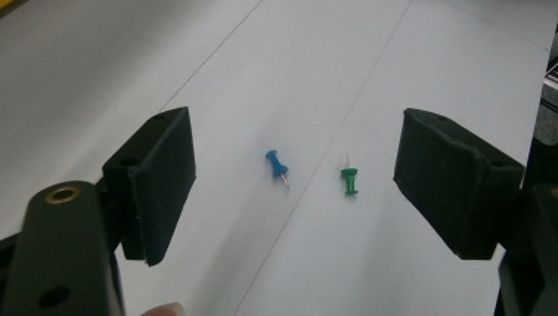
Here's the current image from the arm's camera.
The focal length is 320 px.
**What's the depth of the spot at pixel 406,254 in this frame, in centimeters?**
16 centimeters

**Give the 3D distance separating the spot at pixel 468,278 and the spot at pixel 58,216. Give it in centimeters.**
18 centimeters

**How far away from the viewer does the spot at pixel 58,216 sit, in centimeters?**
7 centimeters

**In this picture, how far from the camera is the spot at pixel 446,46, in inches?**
9 inches

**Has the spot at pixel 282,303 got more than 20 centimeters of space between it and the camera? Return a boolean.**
false

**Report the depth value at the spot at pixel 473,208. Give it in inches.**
3 inches

